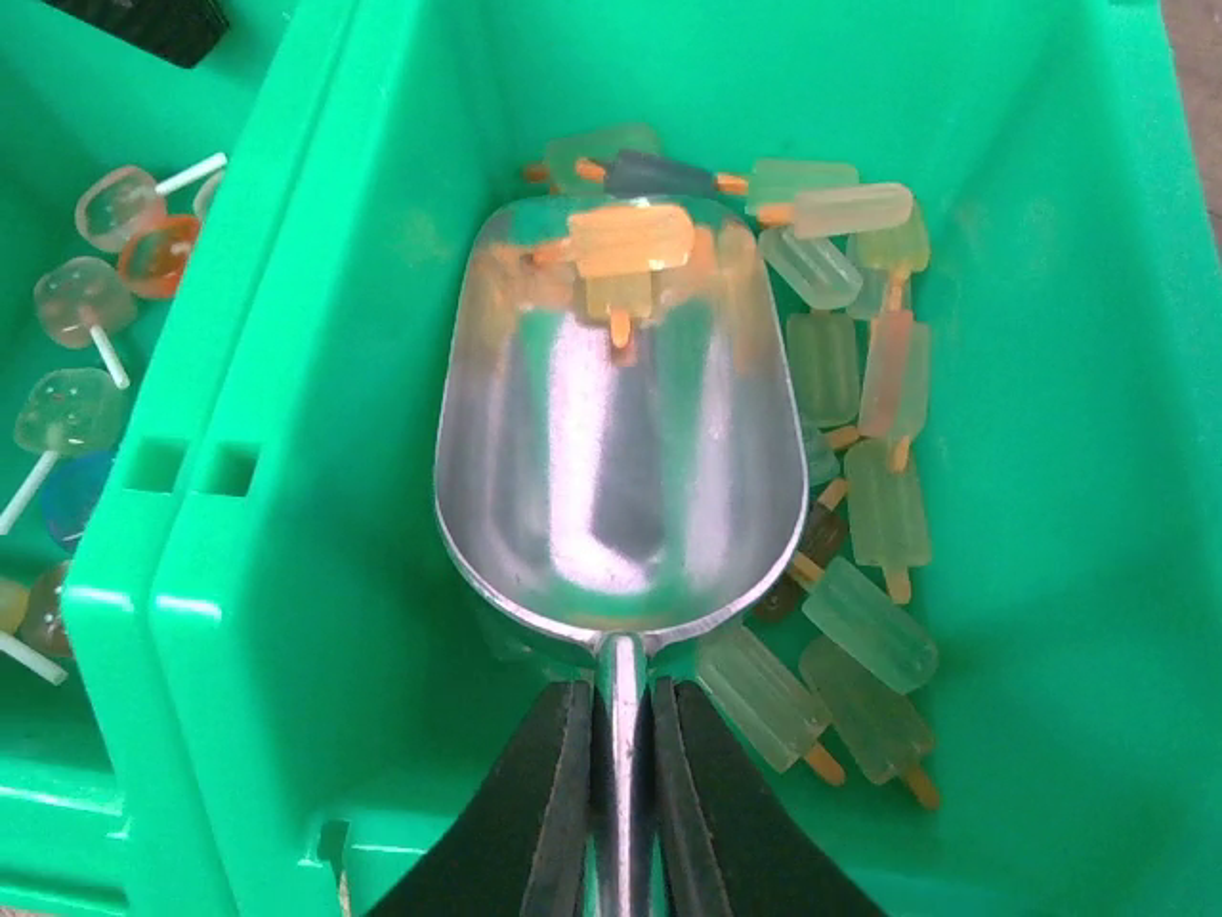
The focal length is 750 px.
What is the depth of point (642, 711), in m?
0.086
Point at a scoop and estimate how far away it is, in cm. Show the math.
Position in the image: (621, 501)
Edge pixels: (444, 535), (773, 579)
Apparent size = √((773 - 444)² + (579 - 535)²) = 332 px
Actual size ≈ 4.8 cm
Depth = focal length × actual size / apparent size = 750 × 4.8 / 332 = 10.8 cm
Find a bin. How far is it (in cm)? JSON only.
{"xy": [346, 702], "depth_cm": 10.7}
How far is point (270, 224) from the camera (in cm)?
10.0
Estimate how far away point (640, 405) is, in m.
0.120
